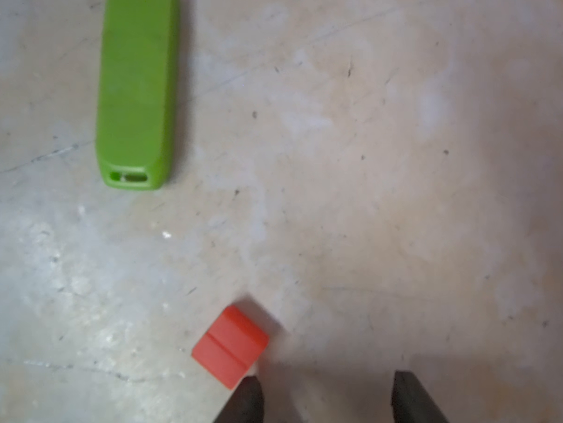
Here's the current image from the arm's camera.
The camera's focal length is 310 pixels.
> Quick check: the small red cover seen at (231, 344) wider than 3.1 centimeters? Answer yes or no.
No.
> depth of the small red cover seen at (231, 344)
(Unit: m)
0.093 meters.
